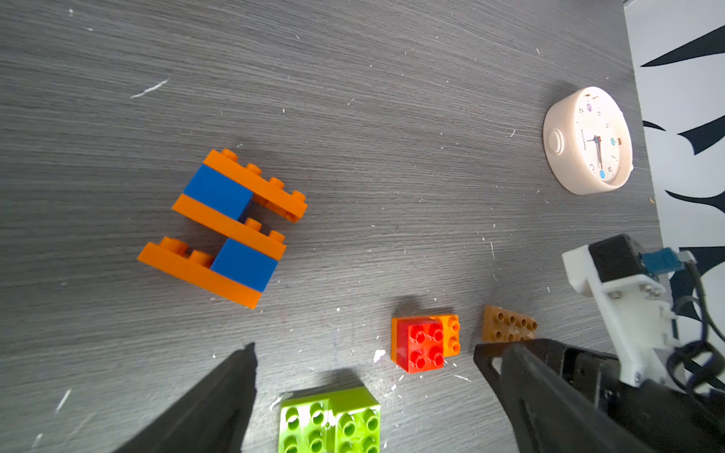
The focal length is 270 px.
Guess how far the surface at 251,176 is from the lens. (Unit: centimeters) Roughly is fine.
17 cm
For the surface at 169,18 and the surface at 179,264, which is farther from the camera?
the surface at 169,18
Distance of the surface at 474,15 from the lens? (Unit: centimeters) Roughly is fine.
31 cm
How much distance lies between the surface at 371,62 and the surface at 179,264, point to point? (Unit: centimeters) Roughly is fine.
22 cm
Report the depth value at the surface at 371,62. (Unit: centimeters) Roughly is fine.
25 cm
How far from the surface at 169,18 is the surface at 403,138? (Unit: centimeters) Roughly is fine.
20 cm
